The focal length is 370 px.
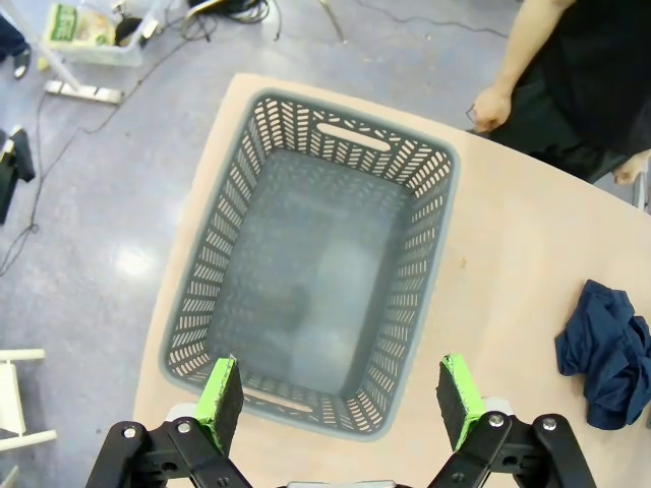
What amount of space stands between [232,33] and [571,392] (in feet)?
5.78

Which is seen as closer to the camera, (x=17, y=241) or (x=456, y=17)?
(x=17, y=241)

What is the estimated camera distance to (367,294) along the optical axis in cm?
45.2

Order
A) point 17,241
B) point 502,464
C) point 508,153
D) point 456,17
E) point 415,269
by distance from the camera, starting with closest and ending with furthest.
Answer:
point 502,464, point 415,269, point 508,153, point 17,241, point 456,17

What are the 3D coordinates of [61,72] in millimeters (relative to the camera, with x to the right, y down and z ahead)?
(-1152, -764, 1169)

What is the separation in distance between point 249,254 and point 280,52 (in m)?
1.32

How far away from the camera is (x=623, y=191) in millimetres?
1507

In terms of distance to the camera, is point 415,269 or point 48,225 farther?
point 48,225

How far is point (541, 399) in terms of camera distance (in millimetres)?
445

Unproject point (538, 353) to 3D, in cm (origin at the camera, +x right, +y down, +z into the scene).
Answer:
(30.4, 15.1, 45.5)

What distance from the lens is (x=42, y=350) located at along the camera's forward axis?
1203 mm

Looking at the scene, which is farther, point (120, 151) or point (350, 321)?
point (120, 151)

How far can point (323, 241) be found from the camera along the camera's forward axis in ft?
1.50

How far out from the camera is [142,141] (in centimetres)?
134.9

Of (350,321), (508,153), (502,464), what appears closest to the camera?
(502,464)

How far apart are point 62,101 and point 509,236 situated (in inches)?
75.35

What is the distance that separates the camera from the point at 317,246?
17.91 inches

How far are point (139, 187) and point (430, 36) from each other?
58.09 inches

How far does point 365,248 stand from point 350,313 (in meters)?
0.08

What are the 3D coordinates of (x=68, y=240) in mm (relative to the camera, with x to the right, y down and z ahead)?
(-1078, -34, 1277)

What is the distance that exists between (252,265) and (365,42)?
4.693ft

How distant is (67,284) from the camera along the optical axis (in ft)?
4.11

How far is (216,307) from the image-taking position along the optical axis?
0.44m
